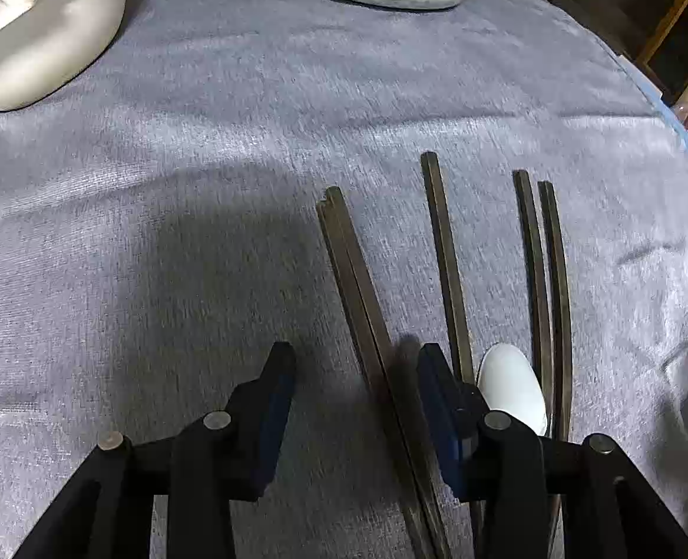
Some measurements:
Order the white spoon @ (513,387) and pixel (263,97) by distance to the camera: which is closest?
white spoon @ (513,387)
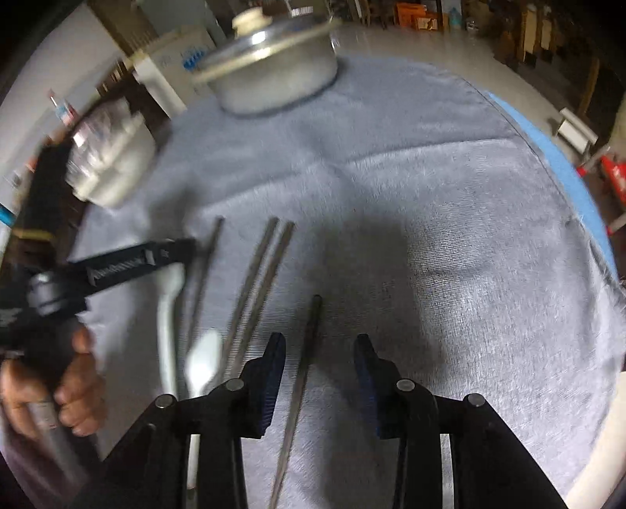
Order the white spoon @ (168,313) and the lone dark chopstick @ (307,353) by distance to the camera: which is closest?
lone dark chopstick
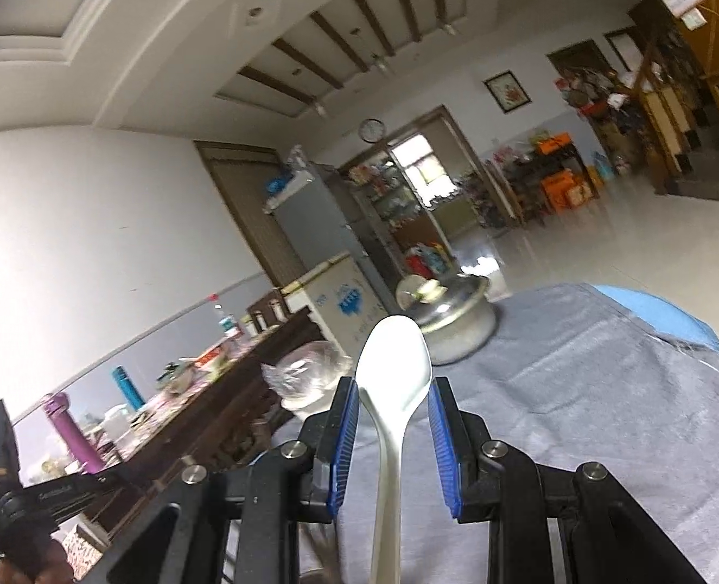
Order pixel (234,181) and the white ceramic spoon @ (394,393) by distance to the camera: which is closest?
white ceramic spoon @ (394,393)
